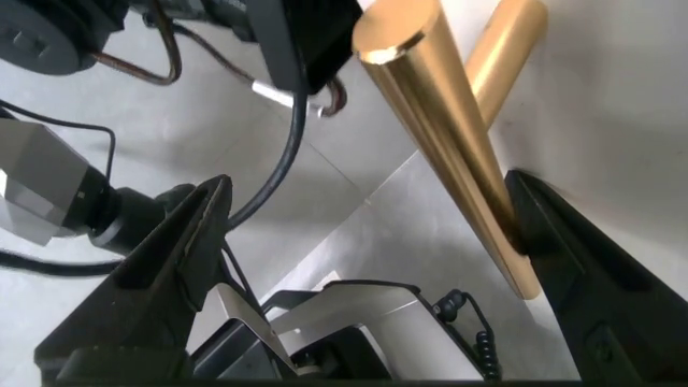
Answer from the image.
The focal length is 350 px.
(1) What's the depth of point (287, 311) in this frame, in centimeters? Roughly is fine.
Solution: 63 cm
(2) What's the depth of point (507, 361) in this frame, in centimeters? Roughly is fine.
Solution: 62 cm
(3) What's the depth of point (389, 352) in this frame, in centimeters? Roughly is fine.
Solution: 53 cm
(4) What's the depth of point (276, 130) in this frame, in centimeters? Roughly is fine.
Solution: 69 cm
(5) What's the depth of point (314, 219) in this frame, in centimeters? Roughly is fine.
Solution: 88 cm
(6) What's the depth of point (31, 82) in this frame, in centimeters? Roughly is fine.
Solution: 52 cm
